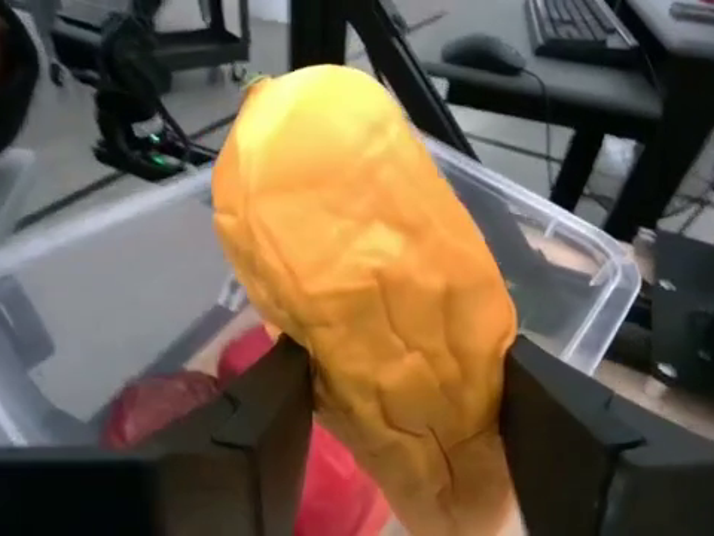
For this image, is the camera closer to the point at x=502, y=297 or not, when compared with the point at x=136, y=253? Reply YES or NO. -> YES
How far from the camera would you say the point at x=42, y=353 is? Give it in m. -> 0.213 m
Which is the closer of the two, the point at x=568, y=512 or the point at x=560, y=261? -> the point at x=568, y=512
